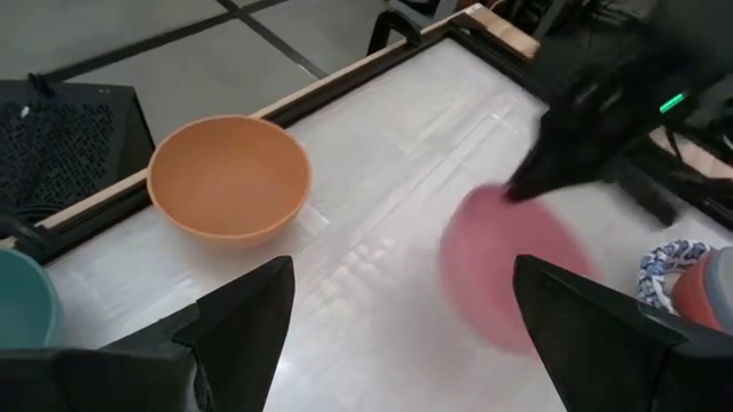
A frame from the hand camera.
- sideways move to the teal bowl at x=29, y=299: Left by 286 mm.
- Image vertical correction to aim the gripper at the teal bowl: Down.
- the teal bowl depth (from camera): 296 mm.
